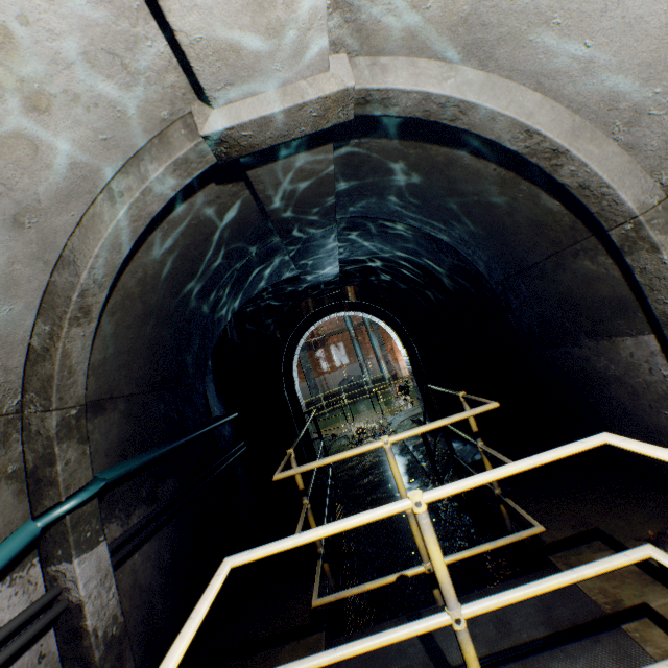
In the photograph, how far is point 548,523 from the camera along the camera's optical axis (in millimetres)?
2922

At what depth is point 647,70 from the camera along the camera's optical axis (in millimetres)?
1767

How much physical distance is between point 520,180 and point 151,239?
327 cm

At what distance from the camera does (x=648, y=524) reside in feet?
8.34

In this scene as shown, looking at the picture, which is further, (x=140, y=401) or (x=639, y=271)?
(x=140, y=401)

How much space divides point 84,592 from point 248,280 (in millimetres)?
4089

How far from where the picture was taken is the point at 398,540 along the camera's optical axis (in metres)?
5.18

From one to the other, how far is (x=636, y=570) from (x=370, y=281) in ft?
22.6

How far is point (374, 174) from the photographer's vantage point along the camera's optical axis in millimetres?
3678

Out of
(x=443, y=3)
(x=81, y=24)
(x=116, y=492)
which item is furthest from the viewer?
(x=116, y=492)

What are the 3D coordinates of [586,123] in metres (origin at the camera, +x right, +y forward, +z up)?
(1.64, 2.18, 1.37)

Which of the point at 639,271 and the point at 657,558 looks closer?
the point at 657,558

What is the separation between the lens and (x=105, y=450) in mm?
2793

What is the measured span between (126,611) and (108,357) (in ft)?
6.51

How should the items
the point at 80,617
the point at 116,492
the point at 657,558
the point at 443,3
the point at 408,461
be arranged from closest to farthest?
1. the point at 657,558
2. the point at 443,3
3. the point at 80,617
4. the point at 116,492
5. the point at 408,461

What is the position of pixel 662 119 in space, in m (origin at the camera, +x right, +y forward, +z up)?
(1.85, 1.88, 1.21)

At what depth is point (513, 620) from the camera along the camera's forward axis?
215 centimetres

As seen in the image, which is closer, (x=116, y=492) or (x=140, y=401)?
(x=116, y=492)

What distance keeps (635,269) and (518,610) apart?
244 cm

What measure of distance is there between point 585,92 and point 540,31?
463 millimetres

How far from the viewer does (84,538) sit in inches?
84.3

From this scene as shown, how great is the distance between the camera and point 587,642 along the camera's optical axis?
73.8 inches

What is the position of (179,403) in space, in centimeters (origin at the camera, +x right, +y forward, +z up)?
(-191, 412, -86)
